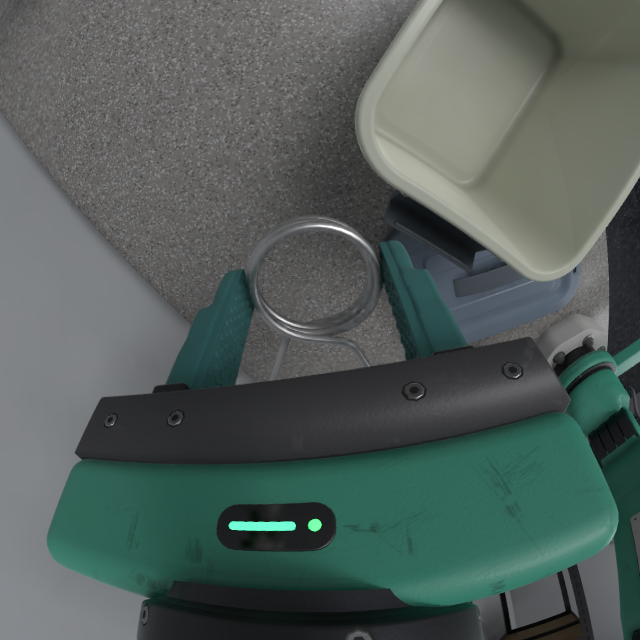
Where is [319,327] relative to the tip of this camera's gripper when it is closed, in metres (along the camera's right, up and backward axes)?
(0.003, -0.025, -0.011)

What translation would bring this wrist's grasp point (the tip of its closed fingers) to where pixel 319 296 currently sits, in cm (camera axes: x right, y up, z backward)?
(0.2, 0.9, -28.1)

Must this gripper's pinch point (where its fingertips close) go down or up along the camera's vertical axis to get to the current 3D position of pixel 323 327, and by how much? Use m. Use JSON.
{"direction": "down", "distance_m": 0.025}

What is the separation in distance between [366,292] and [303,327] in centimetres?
3.6

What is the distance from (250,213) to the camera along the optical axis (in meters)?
0.362

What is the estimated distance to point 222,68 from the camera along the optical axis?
259mm

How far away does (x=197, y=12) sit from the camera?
21.5 cm

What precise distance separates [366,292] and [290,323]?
40 millimetres

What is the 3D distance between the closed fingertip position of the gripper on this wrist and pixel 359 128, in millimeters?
85

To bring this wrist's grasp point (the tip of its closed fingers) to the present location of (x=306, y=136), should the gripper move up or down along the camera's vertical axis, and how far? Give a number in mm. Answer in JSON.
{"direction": "up", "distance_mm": 172}

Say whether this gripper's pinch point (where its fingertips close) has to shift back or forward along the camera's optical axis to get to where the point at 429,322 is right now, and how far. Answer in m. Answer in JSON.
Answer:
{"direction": "back", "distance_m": 0.059}

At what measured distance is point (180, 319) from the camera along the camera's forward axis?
0.450 meters

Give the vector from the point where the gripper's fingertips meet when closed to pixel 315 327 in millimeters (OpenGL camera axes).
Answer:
(1, -25, -11)

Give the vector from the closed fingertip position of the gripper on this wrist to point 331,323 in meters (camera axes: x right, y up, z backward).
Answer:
(0.008, -0.023, -0.010)

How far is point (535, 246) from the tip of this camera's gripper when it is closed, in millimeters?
205

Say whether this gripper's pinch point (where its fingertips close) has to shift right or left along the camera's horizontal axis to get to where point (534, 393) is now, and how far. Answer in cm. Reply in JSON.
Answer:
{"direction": "right", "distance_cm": 4.3}

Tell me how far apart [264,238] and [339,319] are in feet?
0.179

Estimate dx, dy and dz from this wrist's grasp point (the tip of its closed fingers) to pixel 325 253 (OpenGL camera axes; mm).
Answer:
(10, 59, -243)

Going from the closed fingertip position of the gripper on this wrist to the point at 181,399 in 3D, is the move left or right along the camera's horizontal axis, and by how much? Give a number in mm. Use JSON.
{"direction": "left", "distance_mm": 29}

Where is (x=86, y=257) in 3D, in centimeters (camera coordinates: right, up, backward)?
(-29.3, 7.8, -33.5)
